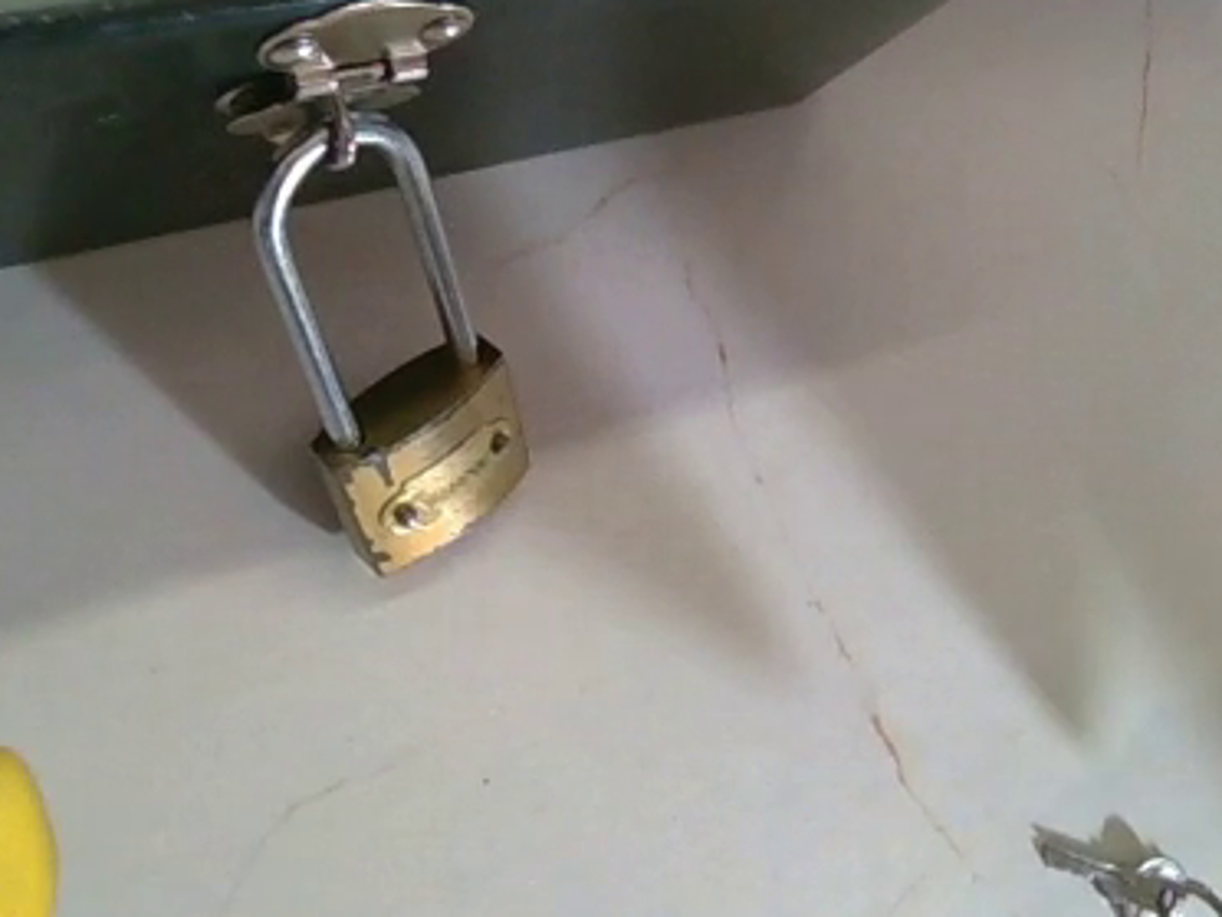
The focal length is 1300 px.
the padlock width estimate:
2.4 cm.
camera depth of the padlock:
18.2 cm.
